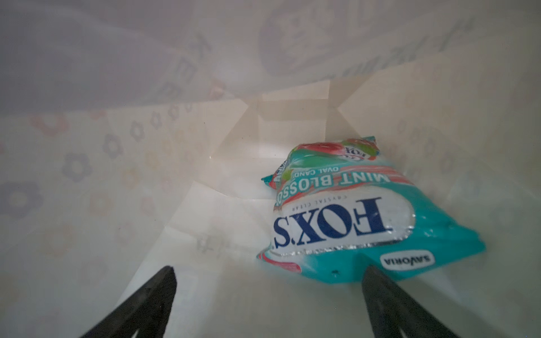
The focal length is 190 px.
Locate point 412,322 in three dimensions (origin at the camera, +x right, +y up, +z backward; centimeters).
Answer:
(4.9, -4.9, -6.4)

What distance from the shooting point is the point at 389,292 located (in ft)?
0.247

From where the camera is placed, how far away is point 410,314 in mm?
65

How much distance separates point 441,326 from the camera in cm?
6.0

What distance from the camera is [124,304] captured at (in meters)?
0.069

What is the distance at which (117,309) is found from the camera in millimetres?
67

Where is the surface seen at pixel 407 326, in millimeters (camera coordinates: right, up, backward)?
(48, -52, -66)

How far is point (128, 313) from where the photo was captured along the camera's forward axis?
6.5 cm

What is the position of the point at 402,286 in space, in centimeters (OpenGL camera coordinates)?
(9.8, -8.1, -13.8)

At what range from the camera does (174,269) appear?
0.161 m

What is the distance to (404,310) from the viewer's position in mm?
68

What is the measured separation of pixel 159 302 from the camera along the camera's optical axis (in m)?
0.082
